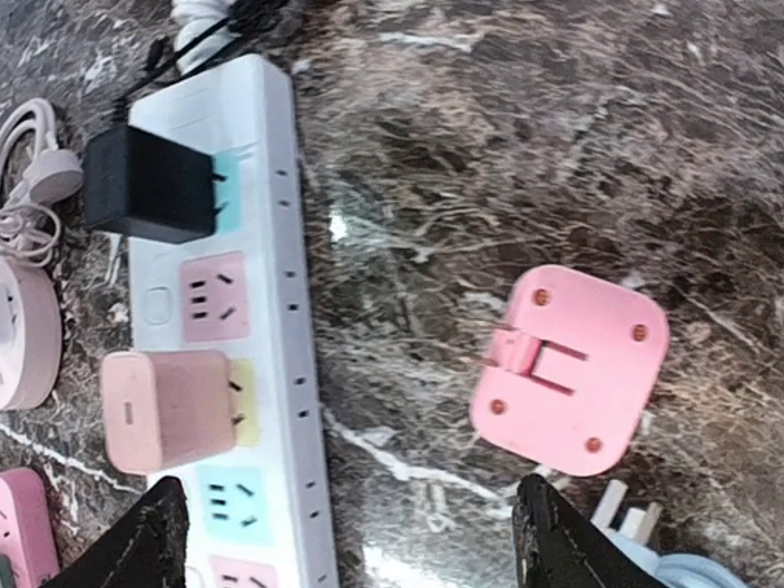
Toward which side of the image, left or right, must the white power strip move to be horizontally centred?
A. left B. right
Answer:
B.
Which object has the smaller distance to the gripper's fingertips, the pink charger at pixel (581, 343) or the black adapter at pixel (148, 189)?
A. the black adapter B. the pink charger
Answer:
B.
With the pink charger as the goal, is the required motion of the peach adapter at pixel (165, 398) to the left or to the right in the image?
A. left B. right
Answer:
B.
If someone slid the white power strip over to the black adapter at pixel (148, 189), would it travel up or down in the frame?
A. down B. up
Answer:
B.
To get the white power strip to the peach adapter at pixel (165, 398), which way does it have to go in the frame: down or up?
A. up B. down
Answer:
B.
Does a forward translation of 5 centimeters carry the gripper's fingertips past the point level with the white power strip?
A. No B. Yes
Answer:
A.
